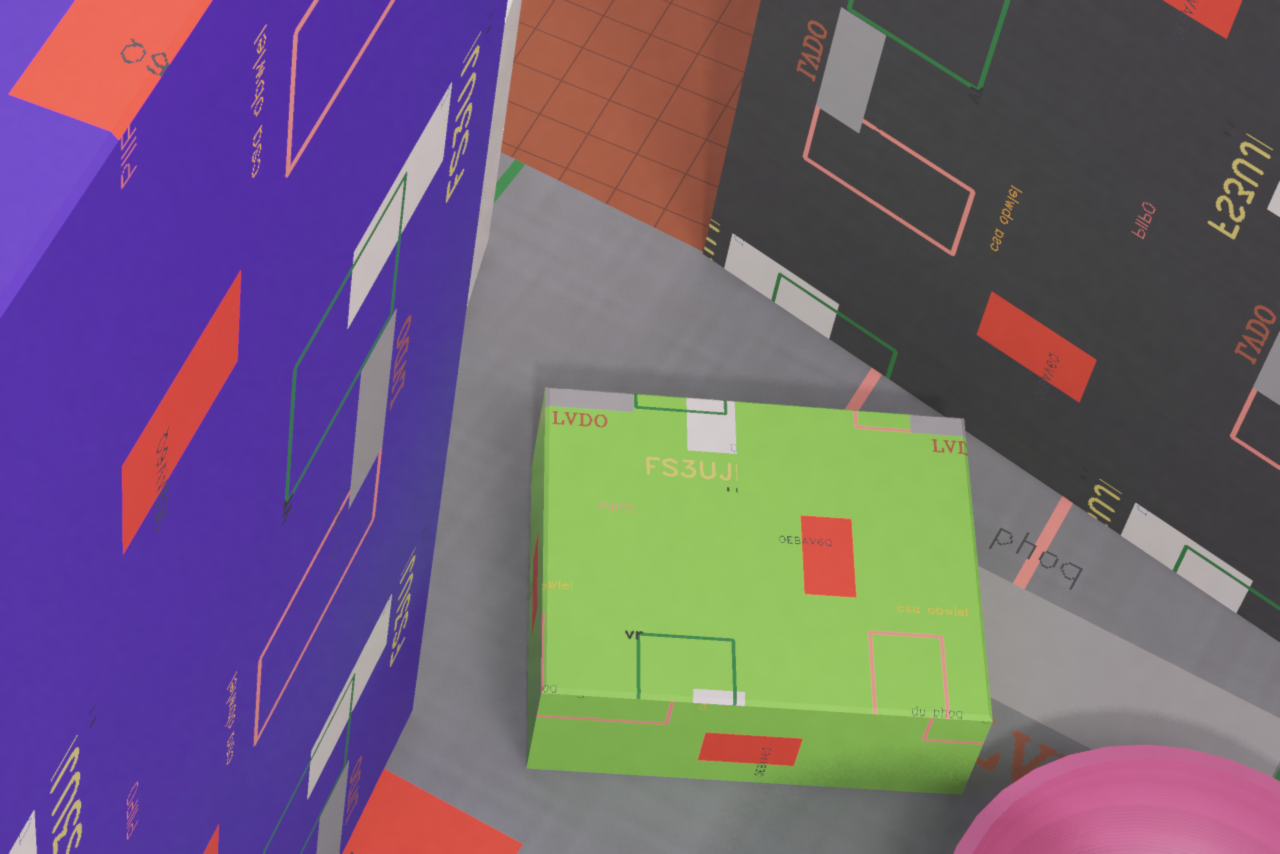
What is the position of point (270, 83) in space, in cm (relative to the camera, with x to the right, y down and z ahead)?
(-3.8, -3.6, 31.0)

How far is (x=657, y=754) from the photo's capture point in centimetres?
54.9

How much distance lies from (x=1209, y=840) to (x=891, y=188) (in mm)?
140

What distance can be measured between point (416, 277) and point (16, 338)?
16.0 centimetres

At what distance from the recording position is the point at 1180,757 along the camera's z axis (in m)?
0.544

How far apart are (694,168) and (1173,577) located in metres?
0.139

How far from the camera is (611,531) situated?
0.555 m

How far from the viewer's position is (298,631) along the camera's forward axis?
427 mm

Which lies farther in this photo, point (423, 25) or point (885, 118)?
point (885, 118)

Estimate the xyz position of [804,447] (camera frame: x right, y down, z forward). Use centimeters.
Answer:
(3.2, 0.4, 57.3)

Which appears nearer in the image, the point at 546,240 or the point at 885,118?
the point at 885,118

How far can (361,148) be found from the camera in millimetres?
359

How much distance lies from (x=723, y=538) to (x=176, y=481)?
237mm

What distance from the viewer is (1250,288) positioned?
1.772 feet

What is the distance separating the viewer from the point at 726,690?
1.762ft

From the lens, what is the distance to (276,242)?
0.336 meters

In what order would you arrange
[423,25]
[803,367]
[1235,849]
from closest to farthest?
[423,25] → [1235,849] → [803,367]

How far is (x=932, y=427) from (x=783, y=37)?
0.081m

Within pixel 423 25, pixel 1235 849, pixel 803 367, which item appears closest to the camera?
pixel 423 25

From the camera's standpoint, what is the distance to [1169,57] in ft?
1.703

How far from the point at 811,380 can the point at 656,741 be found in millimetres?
105

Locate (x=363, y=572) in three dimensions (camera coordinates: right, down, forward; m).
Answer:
(-0.043, 0.022, 0.459)

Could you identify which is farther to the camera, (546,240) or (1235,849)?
(546,240)
